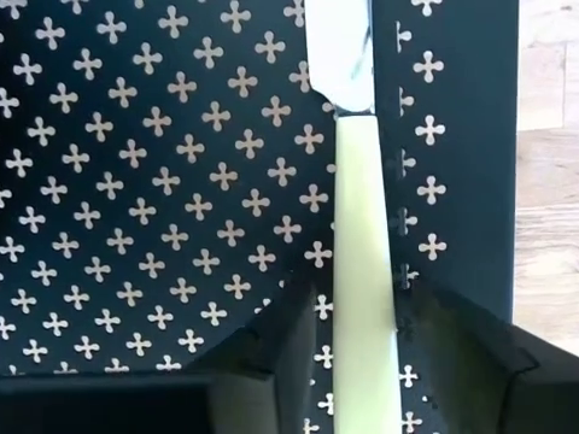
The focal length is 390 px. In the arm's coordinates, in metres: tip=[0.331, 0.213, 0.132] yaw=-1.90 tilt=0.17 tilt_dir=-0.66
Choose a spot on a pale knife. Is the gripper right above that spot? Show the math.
Pale knife: pixel (357, 205)
Going straight down, the gripper lands at: (361, 289)
Error right in the picture ≈ -0.002 m
Error up in the picture ≈ 0.025 m
Picture right, in the arm's axes = (cos(yaw), sin(yaw)) = (cos(-1.90), sin(-1.90)) = (-0.323, -0.946)
Picture up, in the arm's axes = (-sin(yaw), cos(yaw)) = (0.946, -0.323)
Move = error right × picture right + error up × picture up = -0.002 × (-0.323, -0.946) + 0.025 × (0.946, -0.323) = (0.024, -0.006) m
New position = tip + move = (0.331, 0.213) + (0.024, -0.006) = (0.355, 0.207) m
Distance to move = √(0.024² + (-0.006)²) = 0.025 m
Lined up (within 0.02 m)? 0.025 ≥ 0.02, so no
